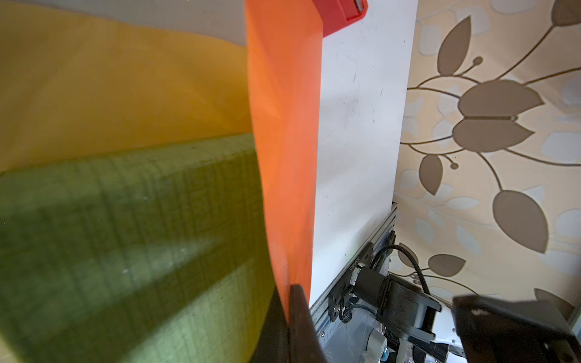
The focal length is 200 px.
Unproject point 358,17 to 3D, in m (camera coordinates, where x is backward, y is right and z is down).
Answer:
(-0.167, 0.056, -0.126)

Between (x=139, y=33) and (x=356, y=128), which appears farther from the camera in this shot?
(x=356, y=128)

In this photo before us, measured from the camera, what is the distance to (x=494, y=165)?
0.48m

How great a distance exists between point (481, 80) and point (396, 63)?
0.22 meters

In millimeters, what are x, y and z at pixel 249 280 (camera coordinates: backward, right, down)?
(-113, -23, 52)

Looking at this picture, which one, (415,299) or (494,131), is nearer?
(415,299)

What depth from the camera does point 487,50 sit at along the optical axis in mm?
444

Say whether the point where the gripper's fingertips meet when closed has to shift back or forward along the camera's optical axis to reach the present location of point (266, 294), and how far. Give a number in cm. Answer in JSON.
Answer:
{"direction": "forward", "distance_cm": 3.2}

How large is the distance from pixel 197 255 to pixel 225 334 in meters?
0.05

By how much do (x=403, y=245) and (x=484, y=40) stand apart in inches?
21.93

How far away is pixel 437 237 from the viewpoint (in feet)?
2.01

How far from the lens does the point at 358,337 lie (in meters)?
0.61

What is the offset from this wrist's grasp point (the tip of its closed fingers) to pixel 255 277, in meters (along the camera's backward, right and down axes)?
(-0.022, -0.019, 0.001)

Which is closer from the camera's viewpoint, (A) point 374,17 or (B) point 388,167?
(A) point 374,17

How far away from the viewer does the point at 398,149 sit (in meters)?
0.54

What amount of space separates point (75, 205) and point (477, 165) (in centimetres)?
69.8

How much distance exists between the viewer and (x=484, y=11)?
0.43 meters

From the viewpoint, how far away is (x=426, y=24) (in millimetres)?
498

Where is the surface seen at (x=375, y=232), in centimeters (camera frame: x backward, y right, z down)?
(-53.7, 22.6, 12.7)

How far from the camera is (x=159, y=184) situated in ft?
0.23

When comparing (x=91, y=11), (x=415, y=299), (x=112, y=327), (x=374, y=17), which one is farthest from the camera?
(x=415, y=299)

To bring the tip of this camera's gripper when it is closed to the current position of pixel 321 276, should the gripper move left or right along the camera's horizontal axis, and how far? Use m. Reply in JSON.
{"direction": "right", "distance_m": 0.055}

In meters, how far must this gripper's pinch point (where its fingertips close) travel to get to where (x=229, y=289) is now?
0.03

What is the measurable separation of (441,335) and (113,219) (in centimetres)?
50.6

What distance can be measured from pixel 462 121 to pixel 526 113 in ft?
0.34

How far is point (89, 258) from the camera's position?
6.1cm

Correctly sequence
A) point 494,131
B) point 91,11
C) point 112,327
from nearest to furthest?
point 112,327 < point 91,11 < point 494,131
